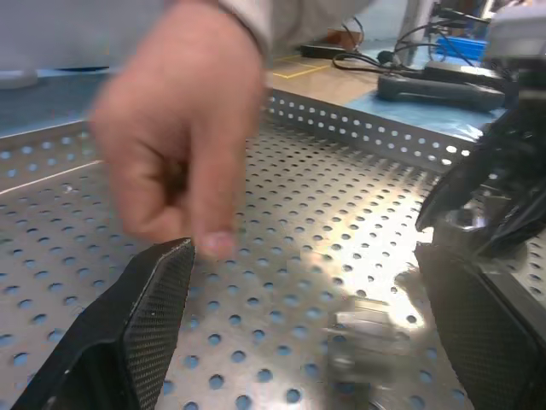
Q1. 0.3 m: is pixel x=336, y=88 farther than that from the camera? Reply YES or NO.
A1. YES

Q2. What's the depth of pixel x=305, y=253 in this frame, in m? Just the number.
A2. 0.220

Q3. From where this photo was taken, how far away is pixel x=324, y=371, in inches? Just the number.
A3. 6.0

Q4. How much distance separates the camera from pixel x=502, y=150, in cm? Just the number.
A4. 19.2

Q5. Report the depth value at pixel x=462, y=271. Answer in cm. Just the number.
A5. 8.0

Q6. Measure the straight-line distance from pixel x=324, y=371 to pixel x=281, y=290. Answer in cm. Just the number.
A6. 5.0

